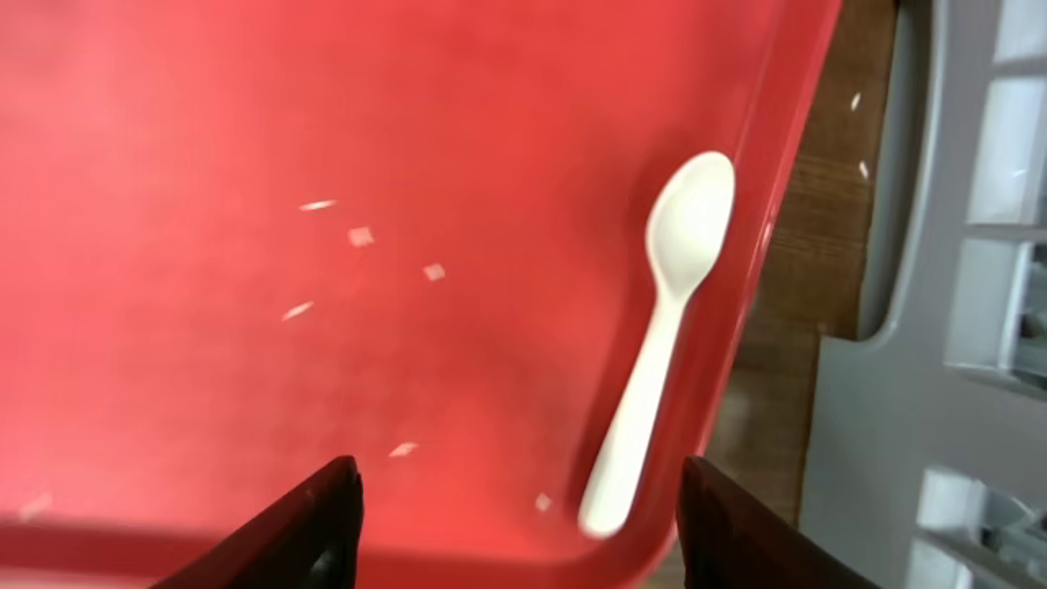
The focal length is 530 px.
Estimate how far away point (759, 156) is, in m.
0.21
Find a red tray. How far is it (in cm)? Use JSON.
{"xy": [488, 123], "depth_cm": 18.8}
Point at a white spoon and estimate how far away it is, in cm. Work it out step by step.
Location: (689, 220)
Opposite edges: (598, 535), (707, 153)
Size in the image = √((707 - 598)² + (535 - 153)²) = 397 px
True size ≈ 15.9 cm
Depth = focal length · true size / size in the image = 530 · 15.9 / 397 = 21.2 cm
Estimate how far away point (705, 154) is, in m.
0.20
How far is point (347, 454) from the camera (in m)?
0.20
